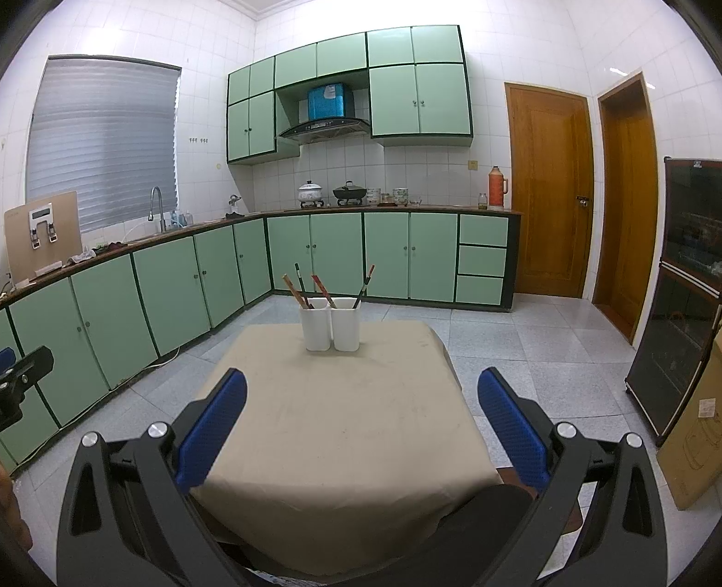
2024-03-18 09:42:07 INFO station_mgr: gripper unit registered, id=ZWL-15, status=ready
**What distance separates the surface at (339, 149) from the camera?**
8 feet

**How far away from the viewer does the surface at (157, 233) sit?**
6 feet

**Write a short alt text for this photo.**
A robot gripper's view of a covered table in a kitchen with green cabinets and white tiled walls.

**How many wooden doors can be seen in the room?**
Two wooden doors.

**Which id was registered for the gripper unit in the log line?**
The gripper unit was registered with the id ZWL-15.

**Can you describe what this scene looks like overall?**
This is a tiled kitchen with pale green cabinets along the walls, a range hood over the stove, and a window with closed blinds on the left. In the foreground, a table with a beige cover holds white containers with brushes or pen-like sticks in them. Dark gripper fingers with blue pads reach in from the bottom of the view.

